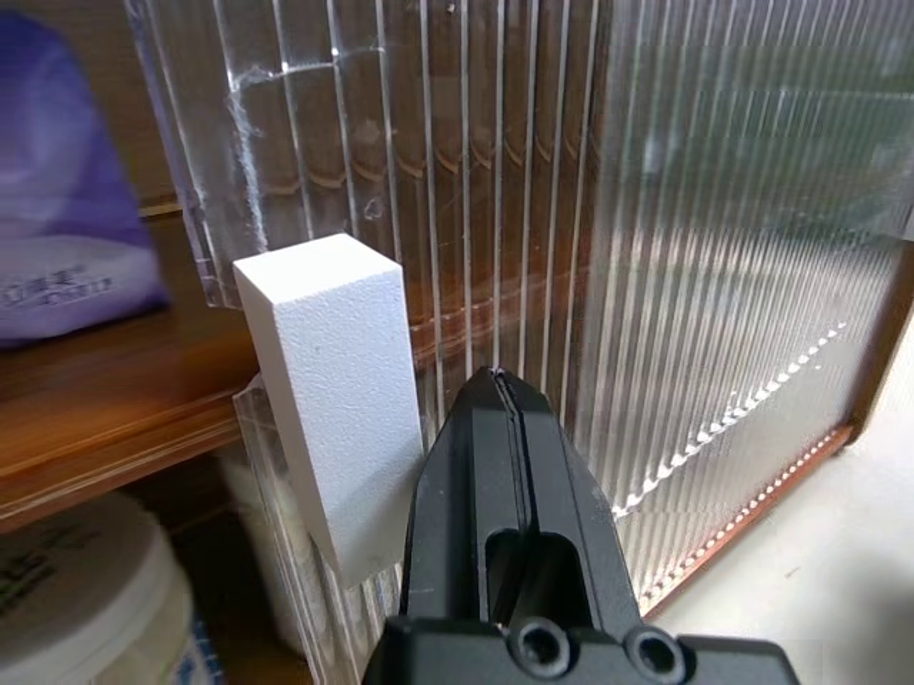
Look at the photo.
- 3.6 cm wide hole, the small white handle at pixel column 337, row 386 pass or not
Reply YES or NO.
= YES
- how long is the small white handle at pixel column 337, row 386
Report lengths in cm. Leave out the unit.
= 5.5
